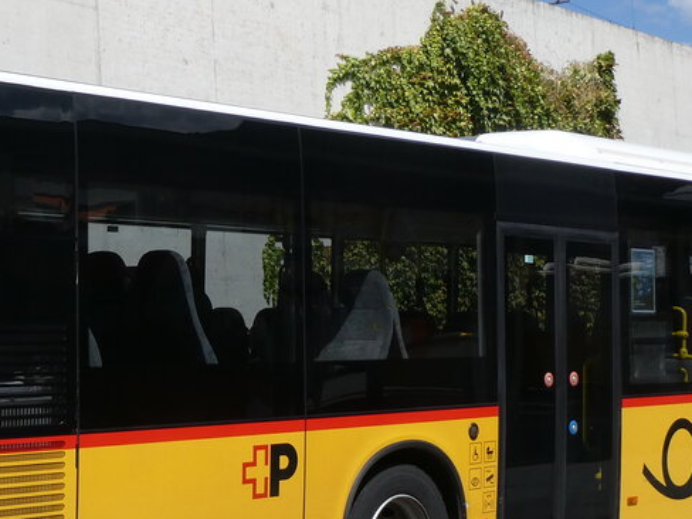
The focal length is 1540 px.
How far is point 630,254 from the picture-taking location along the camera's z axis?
10.7 meters

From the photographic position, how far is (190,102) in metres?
7.58

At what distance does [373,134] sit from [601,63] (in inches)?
442

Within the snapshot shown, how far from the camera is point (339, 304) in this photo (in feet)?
27.2

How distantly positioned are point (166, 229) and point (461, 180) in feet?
8.13

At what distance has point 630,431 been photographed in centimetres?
1051

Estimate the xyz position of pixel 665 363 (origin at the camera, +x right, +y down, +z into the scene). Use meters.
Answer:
(2.24, 0.74, 10.94)

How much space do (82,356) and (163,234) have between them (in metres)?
0.77

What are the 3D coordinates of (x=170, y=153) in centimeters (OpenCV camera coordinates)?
(-84, -51, 737)

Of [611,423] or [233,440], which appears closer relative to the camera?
[233,440]

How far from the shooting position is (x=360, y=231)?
27.7 feet

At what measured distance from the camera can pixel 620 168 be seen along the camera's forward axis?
10.7 meters

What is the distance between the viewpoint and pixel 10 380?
21.5ft

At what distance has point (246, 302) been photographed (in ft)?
25.3

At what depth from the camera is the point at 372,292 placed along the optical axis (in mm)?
8500

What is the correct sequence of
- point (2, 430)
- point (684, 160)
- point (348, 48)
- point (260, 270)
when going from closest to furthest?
point (2, 430) < point (260, 270) < point (684, 160) < point (348, 48)

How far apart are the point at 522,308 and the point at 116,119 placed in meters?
3.43

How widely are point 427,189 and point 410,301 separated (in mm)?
683

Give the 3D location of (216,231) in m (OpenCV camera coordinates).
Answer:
(-0.64, -0.14, 7.57)

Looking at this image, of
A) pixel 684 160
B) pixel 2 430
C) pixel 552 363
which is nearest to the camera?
pixel 2 430

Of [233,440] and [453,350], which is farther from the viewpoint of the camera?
[453,350]

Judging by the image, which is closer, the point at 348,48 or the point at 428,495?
the point at 428,495

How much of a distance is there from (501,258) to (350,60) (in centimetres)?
632
